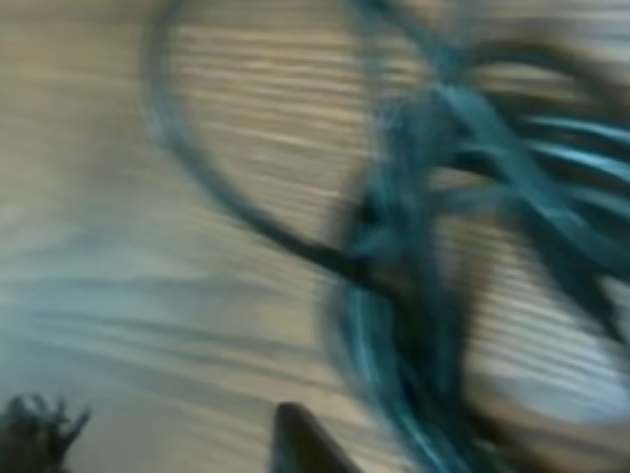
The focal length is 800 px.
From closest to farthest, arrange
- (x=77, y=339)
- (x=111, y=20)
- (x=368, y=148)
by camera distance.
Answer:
(x=368, y=148)
(x=111, y=20)
(x=77, y=339)

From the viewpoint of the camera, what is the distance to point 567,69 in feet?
0.58

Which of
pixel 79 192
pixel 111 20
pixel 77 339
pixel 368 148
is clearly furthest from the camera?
pixel 77 339

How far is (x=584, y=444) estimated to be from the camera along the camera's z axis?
19.9cm

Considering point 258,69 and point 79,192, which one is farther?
point 79,192

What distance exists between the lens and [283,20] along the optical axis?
220 millimetres

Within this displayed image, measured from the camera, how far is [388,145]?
208mm

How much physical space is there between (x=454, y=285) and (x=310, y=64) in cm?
6.9

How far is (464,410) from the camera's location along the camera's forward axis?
0.22 meters

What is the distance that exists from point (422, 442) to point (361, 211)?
61 millimetres

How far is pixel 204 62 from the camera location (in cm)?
24.5

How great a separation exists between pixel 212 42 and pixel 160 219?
0.230 feet

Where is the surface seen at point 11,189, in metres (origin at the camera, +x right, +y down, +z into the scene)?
(-0.138, -0.020, 0.345)

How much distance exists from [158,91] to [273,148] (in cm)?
5.3

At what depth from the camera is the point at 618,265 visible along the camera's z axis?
177mm

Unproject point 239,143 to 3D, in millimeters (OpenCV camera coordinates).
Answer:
(-24, -29, 244)

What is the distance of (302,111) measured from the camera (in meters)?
0.23

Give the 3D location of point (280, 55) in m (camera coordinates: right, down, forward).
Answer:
(-0.010, -0.052, 0.224)

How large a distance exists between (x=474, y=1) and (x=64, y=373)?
25.2cm

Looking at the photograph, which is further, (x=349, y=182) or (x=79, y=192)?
(x=79, y=192)

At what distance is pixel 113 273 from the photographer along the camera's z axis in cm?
30.7

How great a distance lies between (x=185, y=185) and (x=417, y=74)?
0.323 ft

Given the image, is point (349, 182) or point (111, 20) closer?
point (349, 182)
